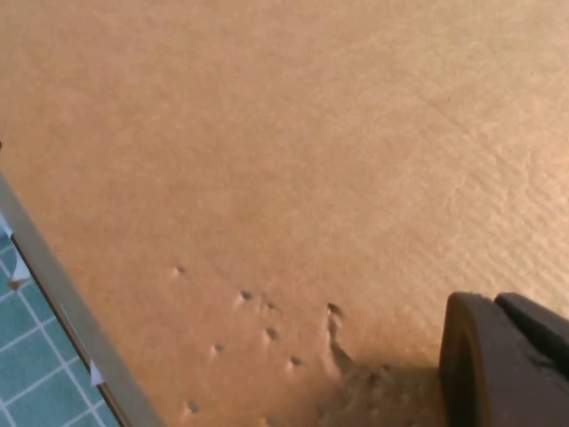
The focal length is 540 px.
Depth to the point at column 298, row 166, please. Give it in m.

The point at column 298, row 166 sits about 0.145 meters away.

camera to the point at column 285, row 87 distance pls
Give it in m.

Depth: 0.160 meters.

Please determine how far apart the point at column 285, row 87 and the point at column 516, row 111 are. Give it in m.

About 0.069 meters.

From the point at column 435, row 294, how far is the point at column 285, row 146? Give it in m.

Estimated: 0.056 meters.

Is the camera more than 0.1 meters away from the point at column 435, row 294?

Yes

